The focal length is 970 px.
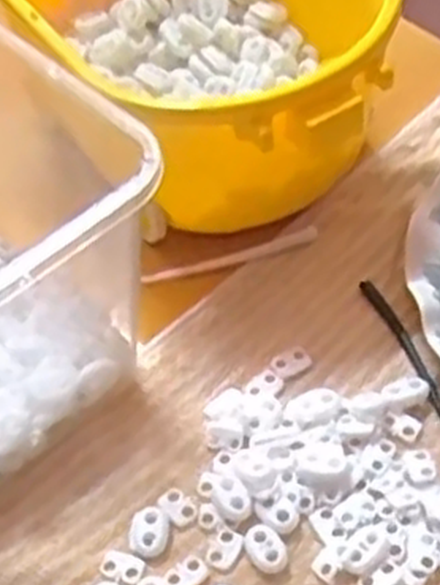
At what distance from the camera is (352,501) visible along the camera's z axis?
0.411 m

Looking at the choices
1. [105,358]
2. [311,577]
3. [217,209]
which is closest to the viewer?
[311,577]

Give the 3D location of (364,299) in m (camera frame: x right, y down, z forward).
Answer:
(0.072, 0.004, 0.483)

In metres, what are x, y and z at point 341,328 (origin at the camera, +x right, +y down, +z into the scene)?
(0.059, 0.018, 0.476)

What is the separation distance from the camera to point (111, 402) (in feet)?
1.438

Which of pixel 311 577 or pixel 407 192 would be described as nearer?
pixel 311 577

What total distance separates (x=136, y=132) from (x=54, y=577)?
0.188 meters

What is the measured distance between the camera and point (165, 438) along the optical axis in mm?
442

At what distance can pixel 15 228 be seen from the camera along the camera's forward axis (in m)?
0.528

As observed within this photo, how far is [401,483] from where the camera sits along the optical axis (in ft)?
1.356

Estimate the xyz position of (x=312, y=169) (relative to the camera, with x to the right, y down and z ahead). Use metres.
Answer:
(0.044, -0.057, 0.469)

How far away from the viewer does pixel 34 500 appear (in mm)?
433

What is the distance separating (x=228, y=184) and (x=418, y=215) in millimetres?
97

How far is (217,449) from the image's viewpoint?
435 millimetres

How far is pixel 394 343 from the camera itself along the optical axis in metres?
0.467

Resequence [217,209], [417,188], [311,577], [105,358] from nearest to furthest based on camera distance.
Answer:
1. [311,577]
2. [105,358]
3. [217,209]
4. [417,188]

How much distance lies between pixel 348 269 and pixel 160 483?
149 mm

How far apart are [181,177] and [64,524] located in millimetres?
167

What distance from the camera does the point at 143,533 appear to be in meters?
0.407

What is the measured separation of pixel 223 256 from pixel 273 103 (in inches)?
4.04

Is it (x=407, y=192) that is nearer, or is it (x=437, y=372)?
(x=437, y=372)

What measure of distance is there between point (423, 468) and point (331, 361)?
75 millimetres

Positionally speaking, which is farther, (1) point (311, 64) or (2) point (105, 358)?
(1) point (311, 64)
